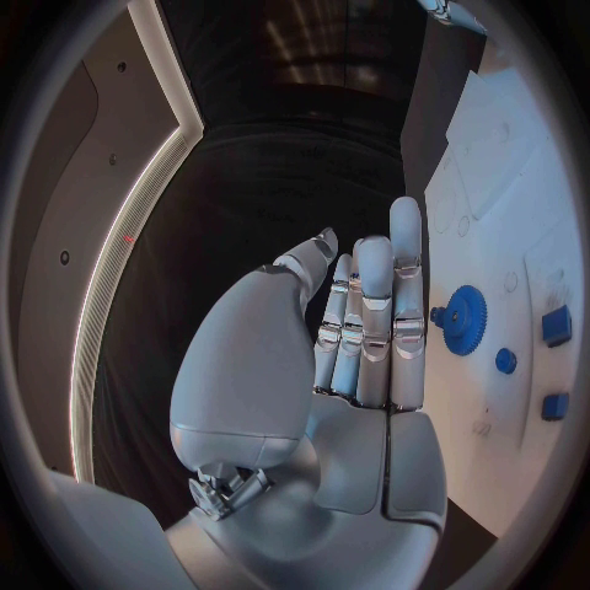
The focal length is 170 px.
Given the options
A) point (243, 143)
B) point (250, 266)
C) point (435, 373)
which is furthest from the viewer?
point (243, 143)

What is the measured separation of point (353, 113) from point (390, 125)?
0.26 metres

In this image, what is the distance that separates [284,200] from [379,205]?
1.477 ft

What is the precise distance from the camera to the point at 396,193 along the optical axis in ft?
2.31

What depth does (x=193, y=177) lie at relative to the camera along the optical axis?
96.4 cm

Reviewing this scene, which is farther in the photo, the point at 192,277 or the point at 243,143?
the point at 243,143

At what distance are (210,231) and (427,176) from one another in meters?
0.89

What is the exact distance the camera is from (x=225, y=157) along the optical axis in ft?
3.13

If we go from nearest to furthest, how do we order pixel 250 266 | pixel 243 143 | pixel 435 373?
1. pixel 435 373
2. pixel 250 266
3. pixel 243 143

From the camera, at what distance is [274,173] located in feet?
2.71

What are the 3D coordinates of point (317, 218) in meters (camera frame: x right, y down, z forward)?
(0.088, -0.275, 0.709)

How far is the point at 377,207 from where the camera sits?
0.69m

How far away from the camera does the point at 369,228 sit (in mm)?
667

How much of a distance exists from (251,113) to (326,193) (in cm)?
97.1

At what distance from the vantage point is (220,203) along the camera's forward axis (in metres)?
0.82

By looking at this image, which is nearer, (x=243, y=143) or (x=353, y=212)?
(x=353, y=212)

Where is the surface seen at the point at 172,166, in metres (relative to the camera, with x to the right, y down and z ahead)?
(-1.056, -0.879, 1.028)

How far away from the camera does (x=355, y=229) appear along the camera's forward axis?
67.2 cm

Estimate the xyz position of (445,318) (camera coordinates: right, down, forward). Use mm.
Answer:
(171, 21, 150)

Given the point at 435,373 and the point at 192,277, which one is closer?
the point at 435,373

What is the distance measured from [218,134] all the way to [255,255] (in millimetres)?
1162

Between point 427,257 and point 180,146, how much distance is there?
5.841 feet

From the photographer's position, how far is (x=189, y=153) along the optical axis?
43.69 inches
